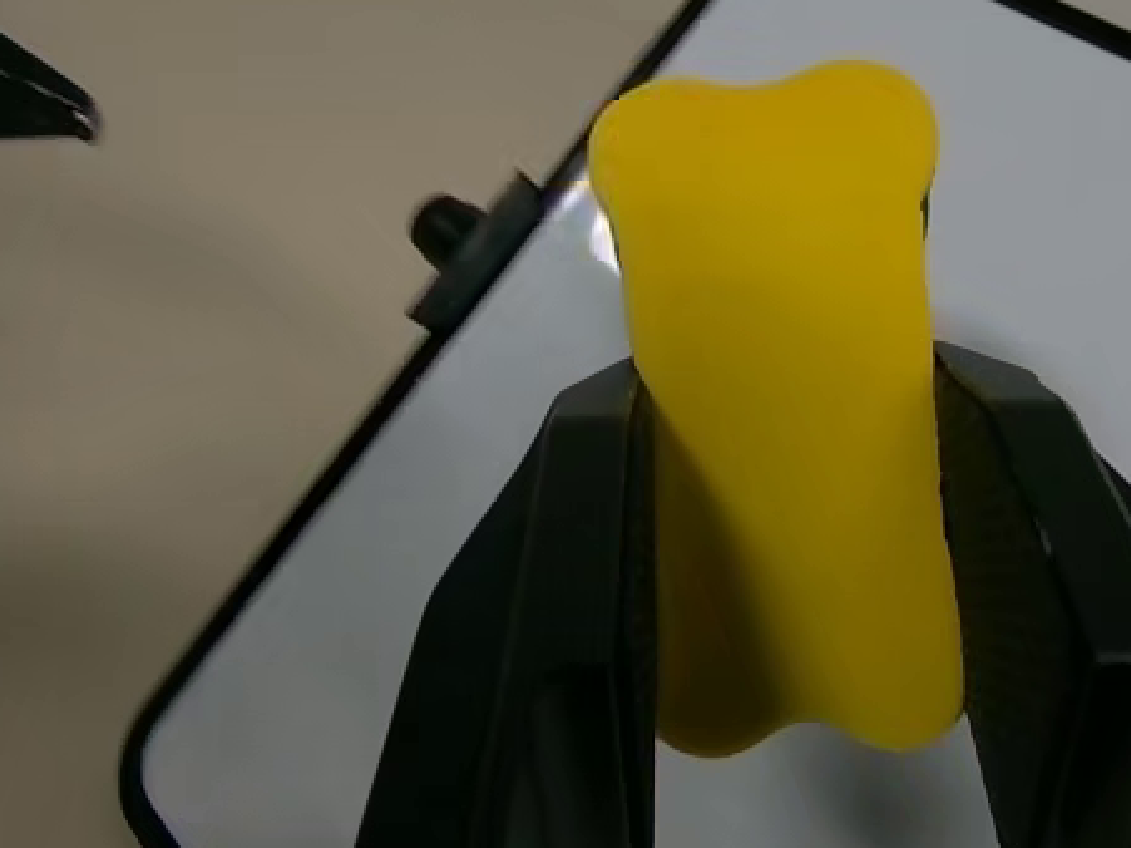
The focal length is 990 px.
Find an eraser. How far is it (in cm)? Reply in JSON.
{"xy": [781, 380], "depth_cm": 9.2}
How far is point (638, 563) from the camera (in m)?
0.075
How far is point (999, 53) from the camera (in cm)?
14.6
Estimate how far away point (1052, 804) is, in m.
0.068
